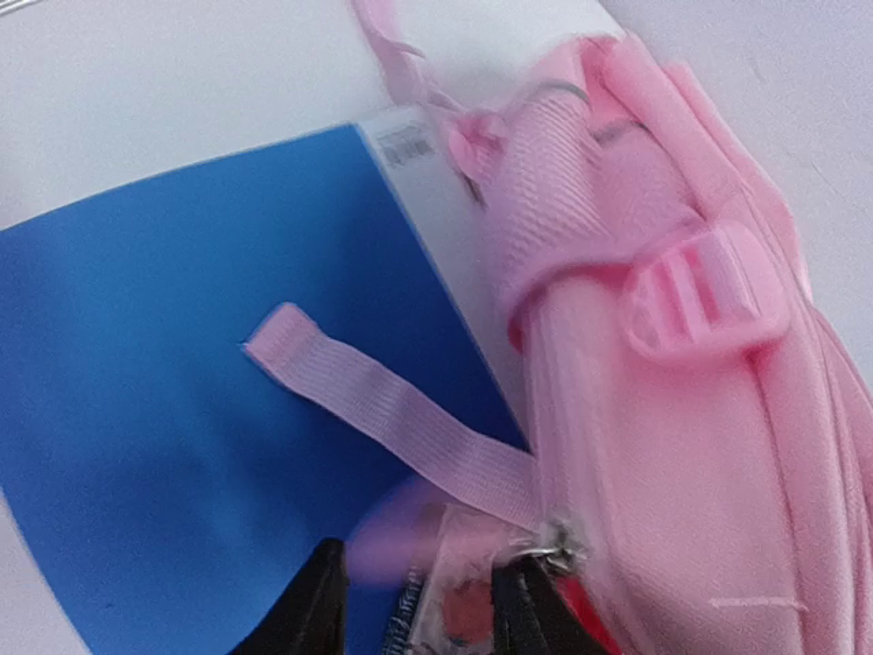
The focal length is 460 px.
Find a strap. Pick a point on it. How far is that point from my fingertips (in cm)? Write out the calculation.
Where the fingertips would meet: pixel (426, 554), depth ≈ 9.4 cm
Strap: pixel (483, 471), depth ≈ 18.2 cm
Ahead = object depth - fingertip depth = 18.2 - 9.4 = 8.8 cm
Right of the fingertips ≈ 2.4 cm
Down from the fingertips ≈ 1.0 cm
Total distance = √(ahead² + right² + down²) = √(8.8² + 2.4² + 1.0²) = 9.2 cm
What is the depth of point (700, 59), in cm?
44.1
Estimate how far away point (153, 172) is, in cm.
16.5
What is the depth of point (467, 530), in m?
0.166
